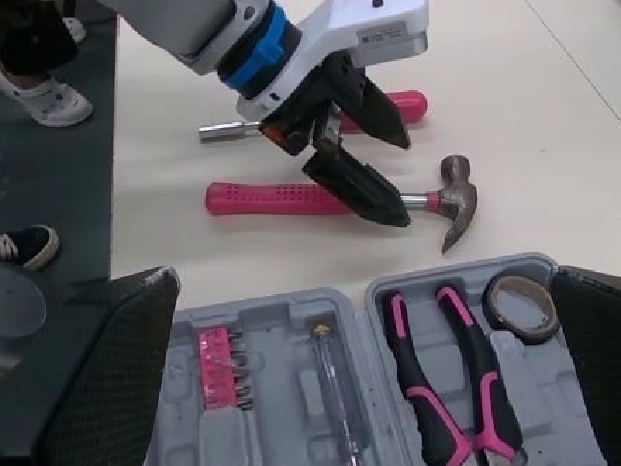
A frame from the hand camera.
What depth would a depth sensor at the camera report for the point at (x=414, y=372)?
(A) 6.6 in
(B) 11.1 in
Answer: (B)
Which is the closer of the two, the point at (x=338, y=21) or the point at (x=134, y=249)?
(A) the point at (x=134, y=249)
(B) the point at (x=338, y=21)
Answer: (B)
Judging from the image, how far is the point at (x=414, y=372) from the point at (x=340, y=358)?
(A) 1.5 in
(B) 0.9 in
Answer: (A)
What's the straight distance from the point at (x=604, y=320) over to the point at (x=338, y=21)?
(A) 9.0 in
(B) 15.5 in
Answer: (A)
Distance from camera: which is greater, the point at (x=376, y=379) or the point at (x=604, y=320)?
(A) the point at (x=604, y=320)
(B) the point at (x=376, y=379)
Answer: (B)
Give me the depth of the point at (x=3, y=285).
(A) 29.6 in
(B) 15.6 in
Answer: (B)
